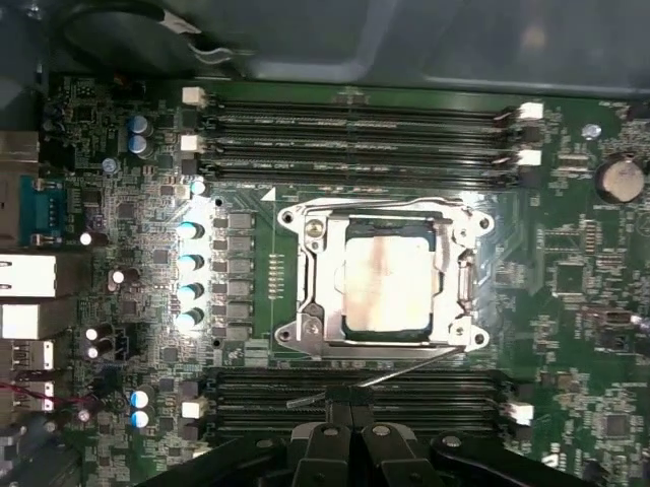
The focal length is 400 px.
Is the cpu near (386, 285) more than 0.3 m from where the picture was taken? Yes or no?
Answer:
No.
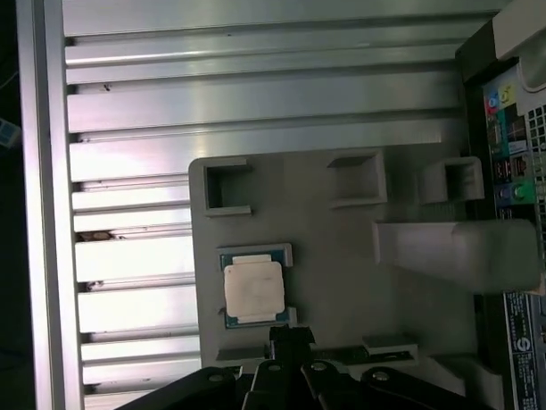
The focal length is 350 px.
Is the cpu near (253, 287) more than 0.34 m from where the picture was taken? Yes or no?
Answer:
No.
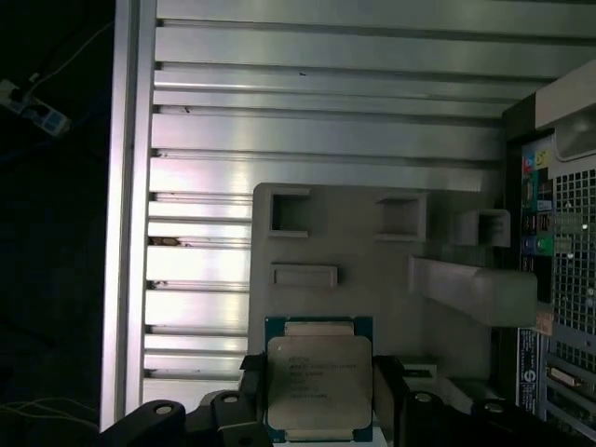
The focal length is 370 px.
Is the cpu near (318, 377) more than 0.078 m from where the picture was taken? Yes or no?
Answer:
Yes.
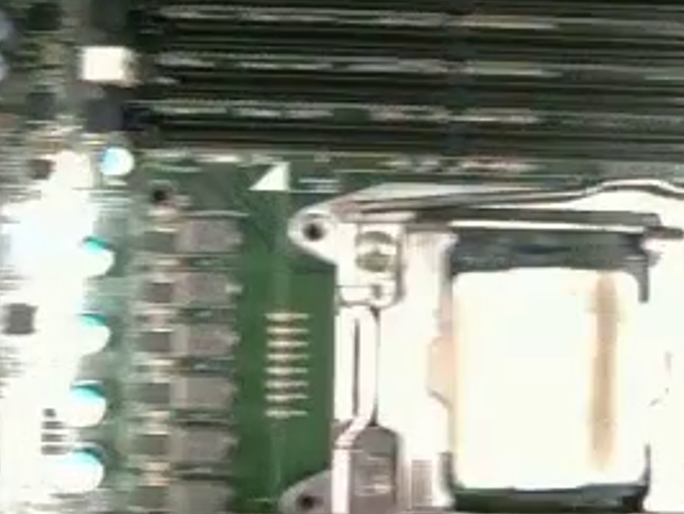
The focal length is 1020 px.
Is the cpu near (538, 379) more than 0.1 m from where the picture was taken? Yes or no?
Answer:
Yes.
